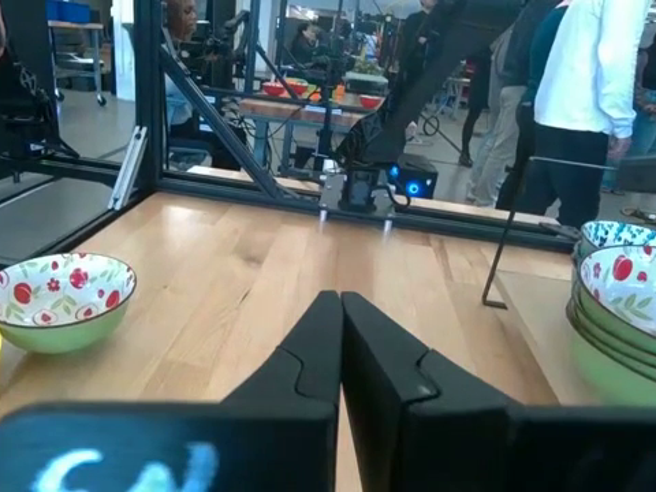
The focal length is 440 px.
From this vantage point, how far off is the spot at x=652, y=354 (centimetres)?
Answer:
~30.6 cm
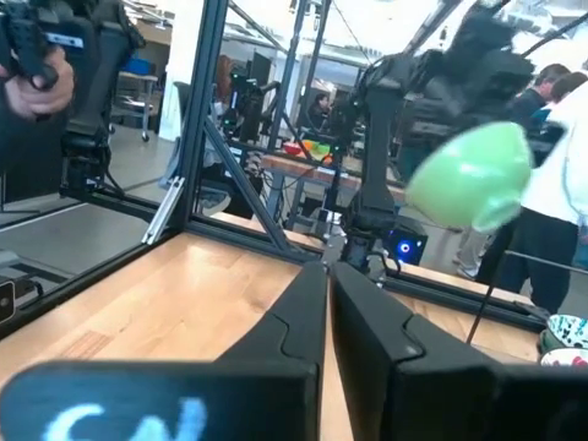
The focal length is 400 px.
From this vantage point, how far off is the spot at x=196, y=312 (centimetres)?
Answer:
~53.7 cm
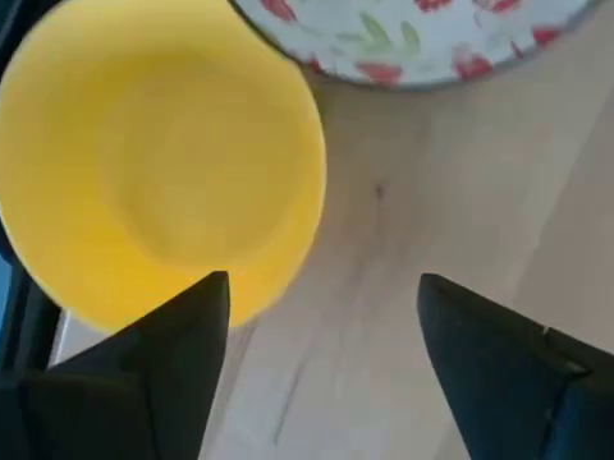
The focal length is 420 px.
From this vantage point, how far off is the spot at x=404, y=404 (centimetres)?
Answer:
~19.5 cm
